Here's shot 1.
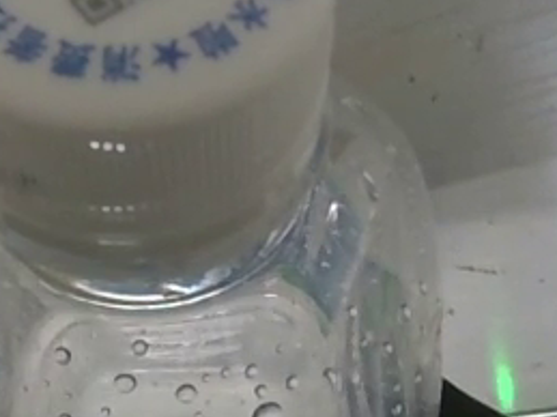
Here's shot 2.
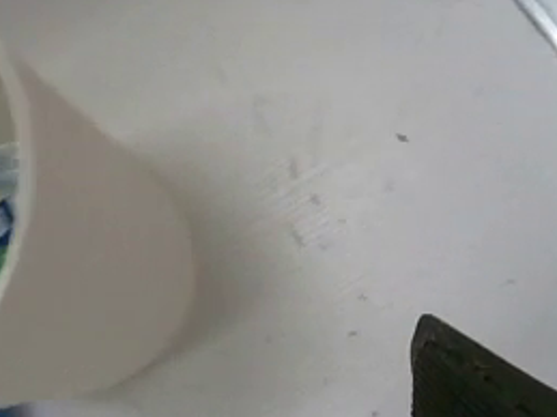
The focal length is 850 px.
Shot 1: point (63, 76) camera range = 6.2cm
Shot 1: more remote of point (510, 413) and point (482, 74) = Point (510, 413)
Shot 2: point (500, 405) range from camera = 10.3cm
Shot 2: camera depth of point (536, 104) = 50.8cm
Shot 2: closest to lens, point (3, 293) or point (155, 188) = Point (3, 293)
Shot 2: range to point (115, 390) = 53.0cm
